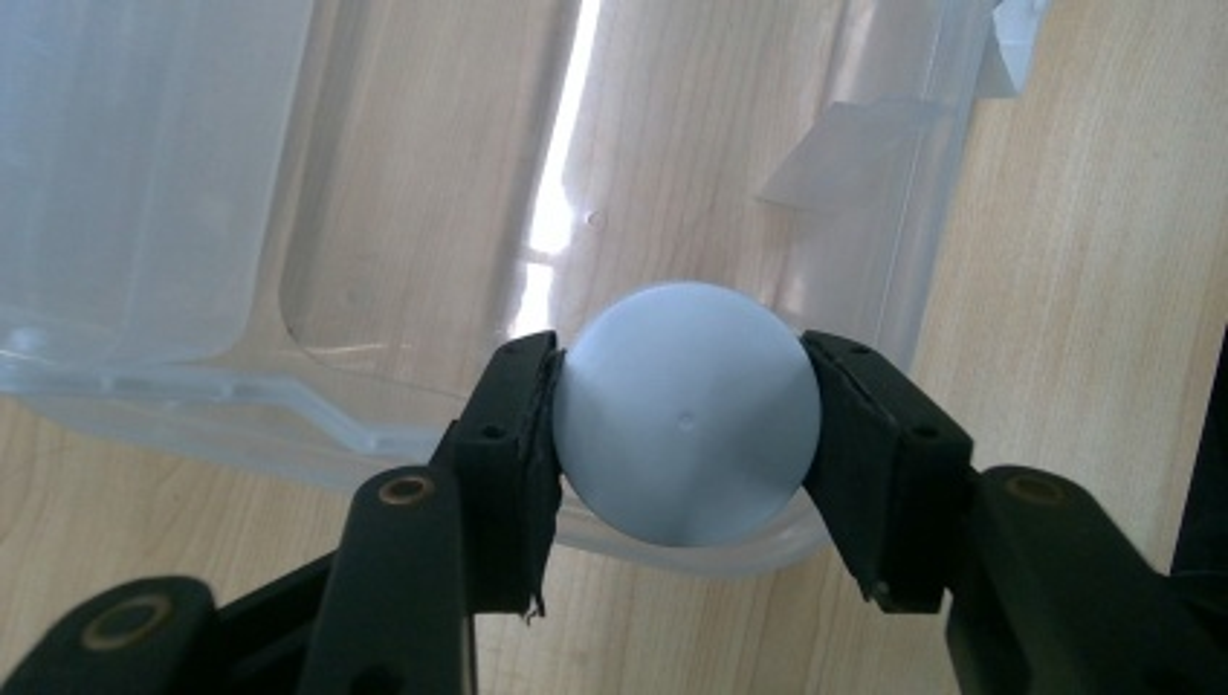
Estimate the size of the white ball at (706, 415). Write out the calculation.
Actual size ≈ 3.6 cm
Endpoints: (554, 415), (818, 415)
Apparent size = 818 - 554 = 264 px
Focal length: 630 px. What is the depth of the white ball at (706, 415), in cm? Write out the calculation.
Depth = focal length · actual size / apparent size = 630 · 3.6 / 264 = 8.6 cm
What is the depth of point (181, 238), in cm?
22.4
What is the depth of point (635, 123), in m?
0.219
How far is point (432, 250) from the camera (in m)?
0.222
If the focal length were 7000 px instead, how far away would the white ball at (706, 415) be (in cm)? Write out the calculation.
Depth = focal length · actual size / apparent size = 7000 · 3.6 / 264 = 95.5 cm
